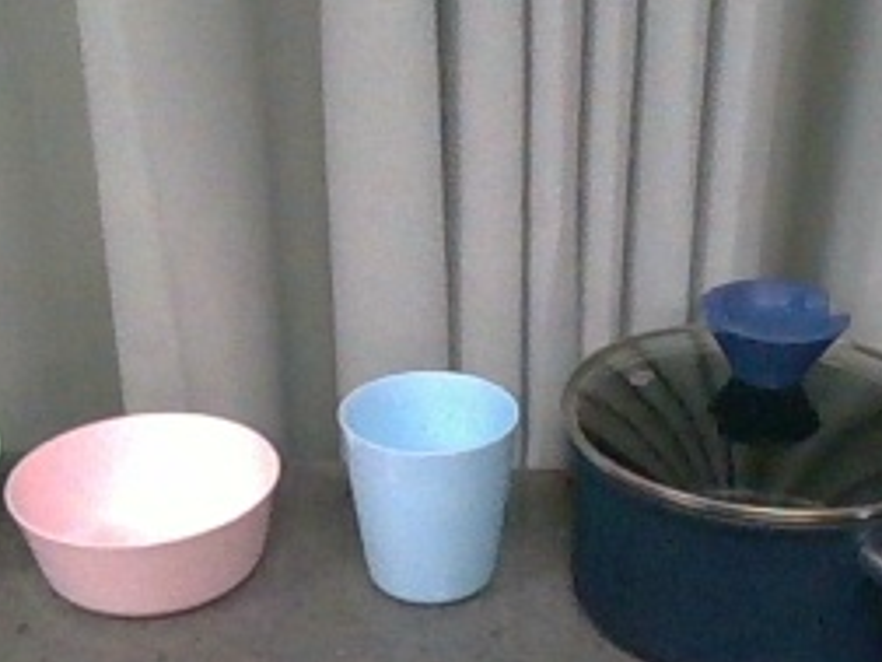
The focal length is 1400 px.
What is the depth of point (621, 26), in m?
0.570
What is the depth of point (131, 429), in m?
0.656
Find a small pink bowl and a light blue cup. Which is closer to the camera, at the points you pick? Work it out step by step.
Small pink bowl: at (141, 513), depth ≈ 65.0 cm
Light blue cup: at (428, 506), depth ≈ 56.7 cm
Comparison: 56.7 < 65.0
Answer: light blue cup
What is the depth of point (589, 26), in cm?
57.2
